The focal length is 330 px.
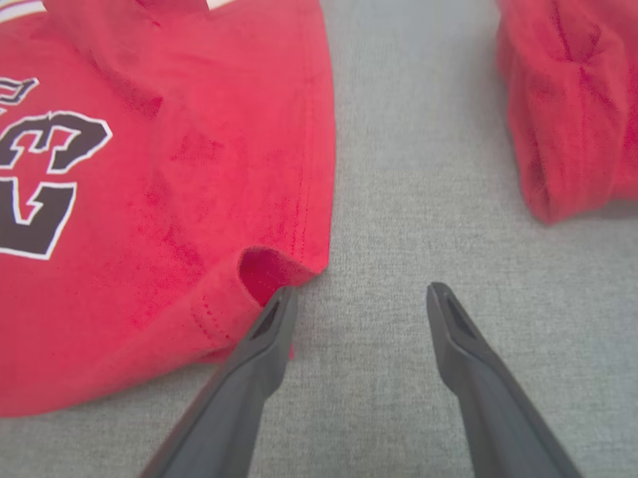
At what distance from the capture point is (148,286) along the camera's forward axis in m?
0.15

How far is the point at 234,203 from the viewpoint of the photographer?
0.17 metres

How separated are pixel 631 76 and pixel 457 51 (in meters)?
0.11

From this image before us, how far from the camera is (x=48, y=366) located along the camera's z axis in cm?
14.1

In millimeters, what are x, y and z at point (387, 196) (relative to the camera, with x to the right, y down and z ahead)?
(34, -21, 161)

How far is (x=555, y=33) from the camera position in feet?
0.46

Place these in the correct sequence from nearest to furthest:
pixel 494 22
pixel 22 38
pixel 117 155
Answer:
pixel 117 155, pixel 494 22, pixel 22 38

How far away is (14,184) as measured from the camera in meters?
0.19

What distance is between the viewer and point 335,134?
0.18 metres

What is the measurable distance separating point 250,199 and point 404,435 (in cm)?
12.5

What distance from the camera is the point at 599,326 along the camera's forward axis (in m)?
0.12

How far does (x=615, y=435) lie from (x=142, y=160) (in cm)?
24.4

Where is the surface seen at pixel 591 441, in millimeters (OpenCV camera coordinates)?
(99, 74, 102)

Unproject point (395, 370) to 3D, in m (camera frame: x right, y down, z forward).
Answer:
(0.030, 0.052, 0.124)

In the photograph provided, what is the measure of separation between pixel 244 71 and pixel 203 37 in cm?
5.1

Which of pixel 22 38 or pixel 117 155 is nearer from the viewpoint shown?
pixel 117 155

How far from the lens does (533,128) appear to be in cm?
14.1

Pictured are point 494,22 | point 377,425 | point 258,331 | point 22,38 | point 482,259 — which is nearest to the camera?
point 258,331

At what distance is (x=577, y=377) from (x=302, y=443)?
10.9 centimetres

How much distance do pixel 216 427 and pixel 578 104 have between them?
0.532 ft

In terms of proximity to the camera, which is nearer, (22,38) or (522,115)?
(522,115)

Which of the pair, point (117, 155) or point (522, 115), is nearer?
point (522, 115)

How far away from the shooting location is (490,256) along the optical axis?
140 mm
